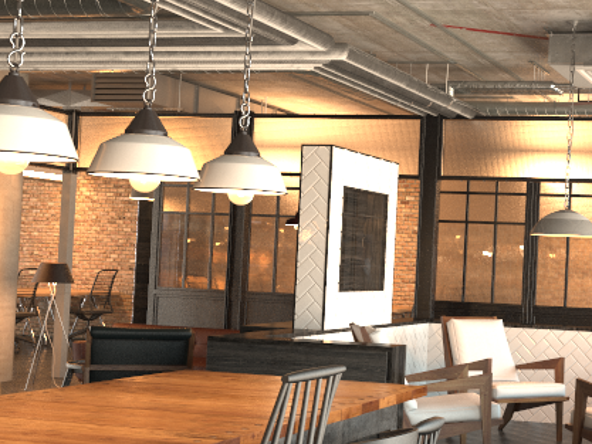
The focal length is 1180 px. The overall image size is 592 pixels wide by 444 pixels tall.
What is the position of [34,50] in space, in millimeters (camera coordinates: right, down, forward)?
(-1786, -1209, 8866)

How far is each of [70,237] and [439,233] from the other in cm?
378

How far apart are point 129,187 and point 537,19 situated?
10.7 metres

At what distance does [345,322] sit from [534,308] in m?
3.70

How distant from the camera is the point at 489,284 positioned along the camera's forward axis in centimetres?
1197

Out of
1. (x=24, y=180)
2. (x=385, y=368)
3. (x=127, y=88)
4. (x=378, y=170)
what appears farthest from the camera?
(x=24, y=180)

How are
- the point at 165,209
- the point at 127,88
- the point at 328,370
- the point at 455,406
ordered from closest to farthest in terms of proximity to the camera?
1. the point at 328,370
2. the point at 455,406
3. the point at 127,88
4. the point at 165,209

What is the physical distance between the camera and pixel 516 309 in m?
11.8

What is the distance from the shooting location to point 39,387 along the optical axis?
11.7 m

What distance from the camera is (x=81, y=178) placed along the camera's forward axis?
18.5m

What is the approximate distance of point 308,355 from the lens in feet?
23.1

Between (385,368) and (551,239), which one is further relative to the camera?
(551,239)

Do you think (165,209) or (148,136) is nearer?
(148,136)

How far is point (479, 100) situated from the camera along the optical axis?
495 inches

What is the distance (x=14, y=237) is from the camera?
1230cm

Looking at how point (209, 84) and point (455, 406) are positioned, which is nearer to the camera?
point (455, 406)

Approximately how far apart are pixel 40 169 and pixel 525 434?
10217mm

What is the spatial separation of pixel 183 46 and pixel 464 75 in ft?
12.0

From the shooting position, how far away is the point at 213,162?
4.57m

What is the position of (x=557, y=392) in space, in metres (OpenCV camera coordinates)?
(1.97, 1.29, 8.70)

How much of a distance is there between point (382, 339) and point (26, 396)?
3.38 m

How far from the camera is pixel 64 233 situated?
42.0 ft

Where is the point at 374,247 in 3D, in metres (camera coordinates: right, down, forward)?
(0.61, 0.20, 9.10)
